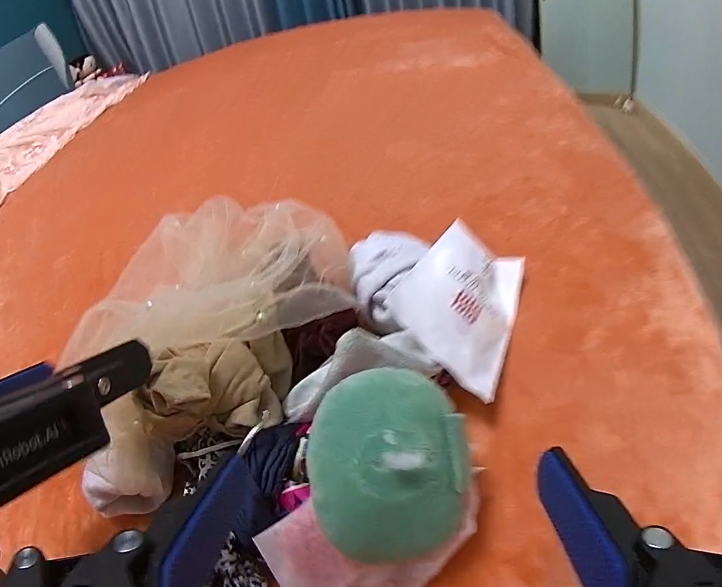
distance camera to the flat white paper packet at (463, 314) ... 7.8 inches.
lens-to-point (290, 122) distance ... 20.6 inches.
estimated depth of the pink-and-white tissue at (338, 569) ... 5.0 inches.
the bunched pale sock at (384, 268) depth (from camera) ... 8.8 inches.
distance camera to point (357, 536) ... 4.6 inches.
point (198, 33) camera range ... 65.8 inches.
